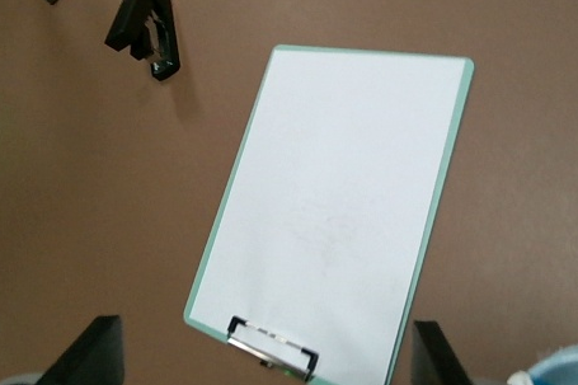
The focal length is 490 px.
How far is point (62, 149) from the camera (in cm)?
68.7
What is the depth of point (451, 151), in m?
0.415
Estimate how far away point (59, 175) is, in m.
0.671
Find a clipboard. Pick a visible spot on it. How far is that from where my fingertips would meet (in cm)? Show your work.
Where the fingertips would meet: pixel (271, 331), depth: about 16.4 cm
Clipboard: pixel (310, 264), depth: about 44.6 cm
Forward = object depth - fingertip depth = 44.6 - 16.4 = 28.2 cm
Right of the fingertips: about 1.7 cm
Down from the fingertips: about 4.2 cm
Distance = sqrt(forward^2 + right^2 + down^2) = sqrt(28.2^2 + 1.7^2 + 4.2^2) = 28.6 cm
